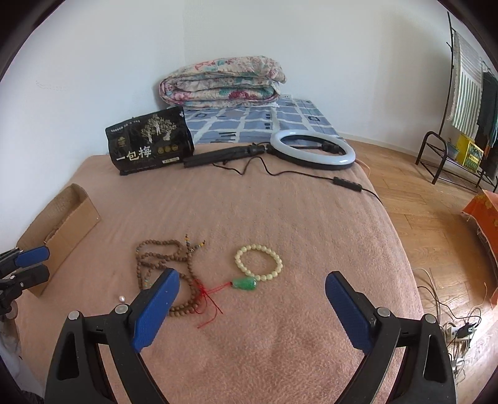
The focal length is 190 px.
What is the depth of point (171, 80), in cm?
85.6
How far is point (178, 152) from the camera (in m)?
0.452
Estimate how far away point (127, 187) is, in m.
0.408
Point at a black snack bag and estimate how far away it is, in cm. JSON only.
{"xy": [158, 139], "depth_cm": 42.6}
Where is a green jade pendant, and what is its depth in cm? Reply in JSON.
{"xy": [246, 284], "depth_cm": 23.1}
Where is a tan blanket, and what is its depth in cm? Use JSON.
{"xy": [279, 344], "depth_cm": 17.9}
